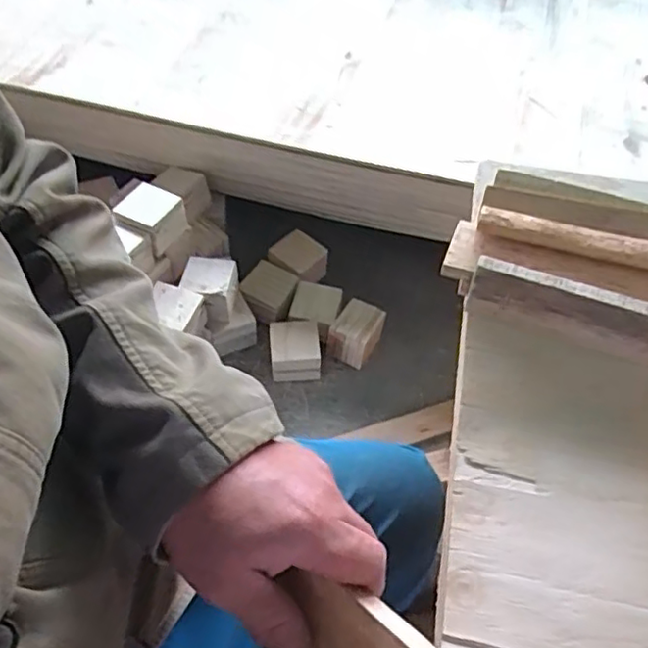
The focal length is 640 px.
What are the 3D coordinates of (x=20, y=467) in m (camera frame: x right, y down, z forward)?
(-0.104, 0.049, 0.219)

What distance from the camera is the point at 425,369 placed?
132.7cm

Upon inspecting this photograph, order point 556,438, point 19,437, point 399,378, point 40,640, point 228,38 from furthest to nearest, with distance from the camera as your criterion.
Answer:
point 228,38 → point 399,378 → point 556,438 → point 40,640 → point 19,437

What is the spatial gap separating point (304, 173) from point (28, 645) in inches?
46.59

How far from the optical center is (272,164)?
1376mm

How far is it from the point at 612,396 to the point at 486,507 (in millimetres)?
164

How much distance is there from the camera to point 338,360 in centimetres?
131.7

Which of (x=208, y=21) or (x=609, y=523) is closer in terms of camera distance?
(x=609, y=523)

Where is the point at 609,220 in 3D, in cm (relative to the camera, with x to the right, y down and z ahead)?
(27.3, -9.9, 61.8)

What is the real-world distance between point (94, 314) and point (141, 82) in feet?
3.973

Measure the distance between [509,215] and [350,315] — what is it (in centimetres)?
68.8

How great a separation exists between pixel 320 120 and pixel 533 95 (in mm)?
595

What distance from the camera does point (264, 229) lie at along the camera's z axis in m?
1.454

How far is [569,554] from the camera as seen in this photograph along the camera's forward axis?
450mm

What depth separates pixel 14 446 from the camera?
0.219 m

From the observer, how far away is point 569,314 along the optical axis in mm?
551

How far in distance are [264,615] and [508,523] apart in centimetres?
21.5

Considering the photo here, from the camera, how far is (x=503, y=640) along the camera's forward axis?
41.6 cm

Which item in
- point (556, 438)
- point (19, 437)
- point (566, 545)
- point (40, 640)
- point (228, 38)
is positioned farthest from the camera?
point (228, 38)

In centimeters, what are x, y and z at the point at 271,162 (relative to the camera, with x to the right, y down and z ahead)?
(-11.2, -34.2, 137.3)

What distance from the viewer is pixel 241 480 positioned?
33.0 centimetres

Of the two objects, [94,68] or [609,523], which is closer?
[609,523]
